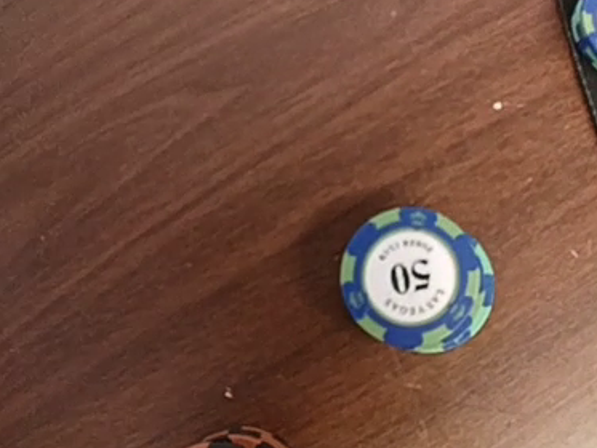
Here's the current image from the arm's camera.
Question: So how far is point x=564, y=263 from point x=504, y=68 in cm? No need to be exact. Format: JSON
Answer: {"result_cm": 7}

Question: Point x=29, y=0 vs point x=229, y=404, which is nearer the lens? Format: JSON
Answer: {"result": "point x=229, y=404"}

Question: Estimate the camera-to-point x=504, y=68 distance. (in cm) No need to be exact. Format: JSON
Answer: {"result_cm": 17}

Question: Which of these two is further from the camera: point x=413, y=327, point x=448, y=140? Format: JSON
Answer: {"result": "point x=448, y=140"}

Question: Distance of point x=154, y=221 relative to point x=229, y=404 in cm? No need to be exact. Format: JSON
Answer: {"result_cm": 6}

